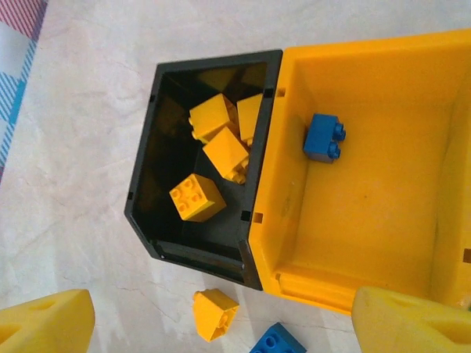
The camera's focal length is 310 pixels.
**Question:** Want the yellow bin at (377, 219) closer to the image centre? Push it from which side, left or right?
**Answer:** right

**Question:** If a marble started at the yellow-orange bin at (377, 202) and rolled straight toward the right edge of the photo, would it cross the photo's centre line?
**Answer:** no

